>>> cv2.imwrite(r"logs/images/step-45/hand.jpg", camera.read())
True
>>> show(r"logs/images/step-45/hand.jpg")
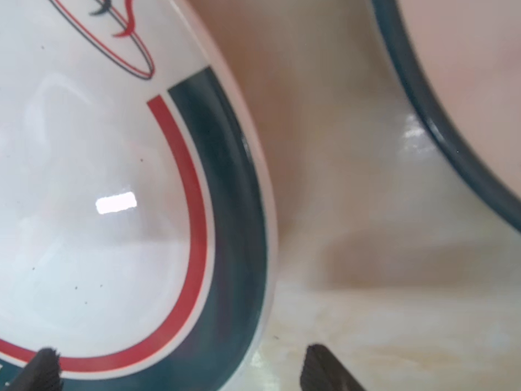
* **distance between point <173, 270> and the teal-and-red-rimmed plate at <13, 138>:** 59mm
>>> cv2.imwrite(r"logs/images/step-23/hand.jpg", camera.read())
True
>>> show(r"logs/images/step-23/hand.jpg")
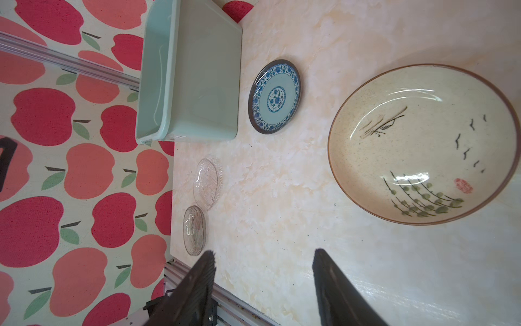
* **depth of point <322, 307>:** 83mm
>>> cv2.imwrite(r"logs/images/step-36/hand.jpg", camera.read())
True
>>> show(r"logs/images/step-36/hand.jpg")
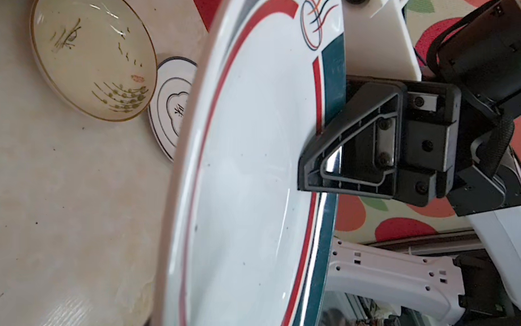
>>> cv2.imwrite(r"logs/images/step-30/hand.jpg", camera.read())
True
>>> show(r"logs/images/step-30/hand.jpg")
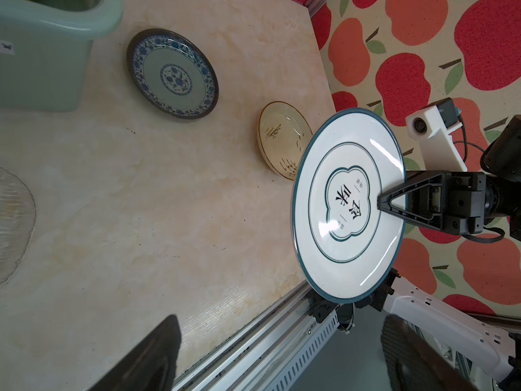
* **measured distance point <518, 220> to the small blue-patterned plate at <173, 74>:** 555mm
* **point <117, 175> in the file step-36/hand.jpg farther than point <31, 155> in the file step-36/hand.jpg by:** 87mm
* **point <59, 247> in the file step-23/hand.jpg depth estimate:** 583mm
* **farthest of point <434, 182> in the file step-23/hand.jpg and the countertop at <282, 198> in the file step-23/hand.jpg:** The countertop at <282, 198> in the file step-23/hand.jpg
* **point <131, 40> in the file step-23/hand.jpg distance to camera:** 612mm
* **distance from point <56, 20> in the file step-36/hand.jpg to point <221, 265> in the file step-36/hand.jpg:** 443mm
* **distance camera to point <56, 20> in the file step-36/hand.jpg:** 440mm
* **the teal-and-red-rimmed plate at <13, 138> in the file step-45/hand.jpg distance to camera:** 92mm
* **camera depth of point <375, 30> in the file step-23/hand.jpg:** 278mm
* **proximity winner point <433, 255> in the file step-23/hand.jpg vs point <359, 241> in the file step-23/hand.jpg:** Point <433, 255> in the file step-23/hand.jpg
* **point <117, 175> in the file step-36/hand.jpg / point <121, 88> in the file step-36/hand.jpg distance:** 110mm
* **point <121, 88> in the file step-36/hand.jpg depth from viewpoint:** 503mm
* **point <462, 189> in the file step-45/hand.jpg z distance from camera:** 98mm
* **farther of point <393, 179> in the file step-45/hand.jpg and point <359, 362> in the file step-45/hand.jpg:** Point <359, 362> in the file step-45/hand.jpg
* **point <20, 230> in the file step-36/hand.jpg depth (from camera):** 378mm
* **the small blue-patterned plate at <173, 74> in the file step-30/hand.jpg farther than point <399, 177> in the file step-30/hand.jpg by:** 165mm
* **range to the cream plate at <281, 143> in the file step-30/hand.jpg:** 560mm
